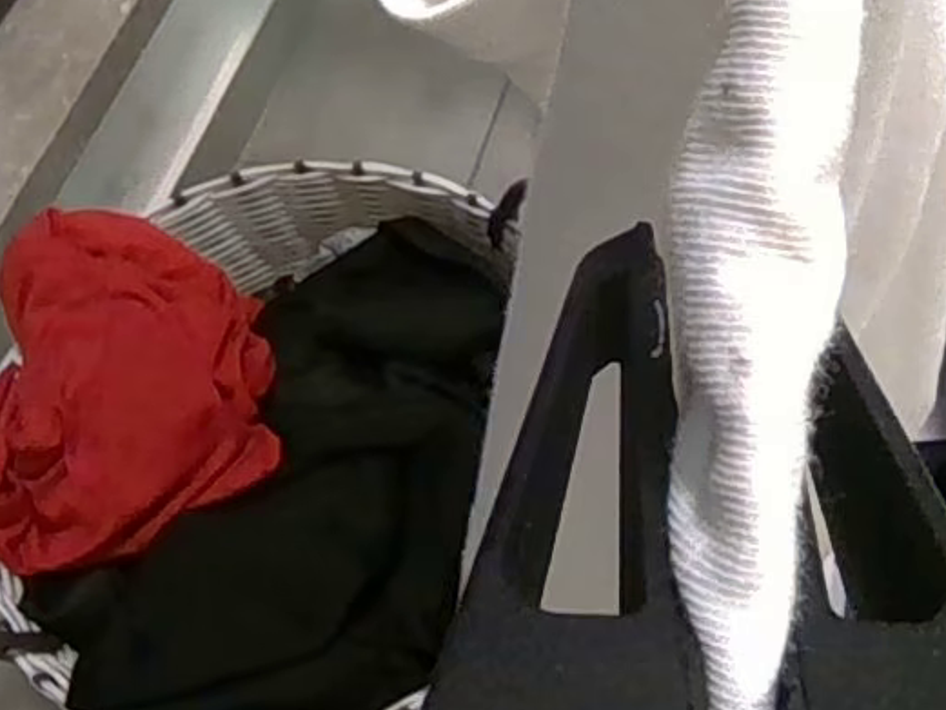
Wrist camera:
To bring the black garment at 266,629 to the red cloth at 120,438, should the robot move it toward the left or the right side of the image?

Left

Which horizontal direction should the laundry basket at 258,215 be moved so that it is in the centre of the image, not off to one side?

Right

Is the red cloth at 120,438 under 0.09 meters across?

No

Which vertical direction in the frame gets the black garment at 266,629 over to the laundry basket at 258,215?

Up

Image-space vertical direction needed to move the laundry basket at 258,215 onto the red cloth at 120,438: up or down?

Down

